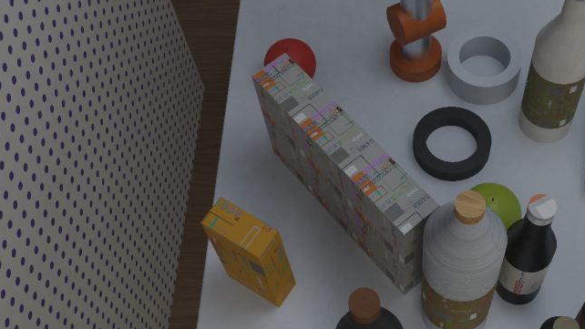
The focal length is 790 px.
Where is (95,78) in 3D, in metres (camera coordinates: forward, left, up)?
(1.337, 0.329, 0.143)

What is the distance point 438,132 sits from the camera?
45.99 inches

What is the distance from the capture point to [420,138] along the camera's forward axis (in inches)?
44.84

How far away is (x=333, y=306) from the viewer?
105.8 cm

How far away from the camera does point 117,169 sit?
1.438 metres

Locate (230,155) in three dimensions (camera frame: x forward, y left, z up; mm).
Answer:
(1194, 92, 14)

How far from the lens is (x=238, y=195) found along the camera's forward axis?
115.9cm

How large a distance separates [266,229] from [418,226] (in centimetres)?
17.8

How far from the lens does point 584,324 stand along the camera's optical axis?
916 mm

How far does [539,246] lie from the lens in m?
0.886

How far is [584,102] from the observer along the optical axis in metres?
1.162

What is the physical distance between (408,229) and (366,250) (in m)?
0.195

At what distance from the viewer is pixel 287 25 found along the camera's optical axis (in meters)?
1.303

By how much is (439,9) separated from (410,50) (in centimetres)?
8.5

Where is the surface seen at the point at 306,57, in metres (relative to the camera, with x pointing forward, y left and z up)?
(1.187, -0.021, 0.160)
